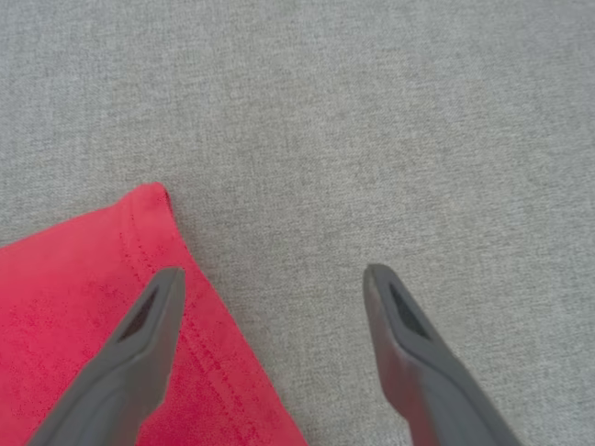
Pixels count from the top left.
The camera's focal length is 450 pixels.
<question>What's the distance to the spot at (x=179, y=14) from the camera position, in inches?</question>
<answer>8.0 in.</answer>
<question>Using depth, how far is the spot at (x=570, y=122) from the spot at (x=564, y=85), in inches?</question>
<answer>0.7 in.</answer>
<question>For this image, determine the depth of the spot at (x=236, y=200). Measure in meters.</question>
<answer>0.171 m.</answer>
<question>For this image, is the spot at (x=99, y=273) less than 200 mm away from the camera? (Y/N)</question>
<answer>Y.</answer>
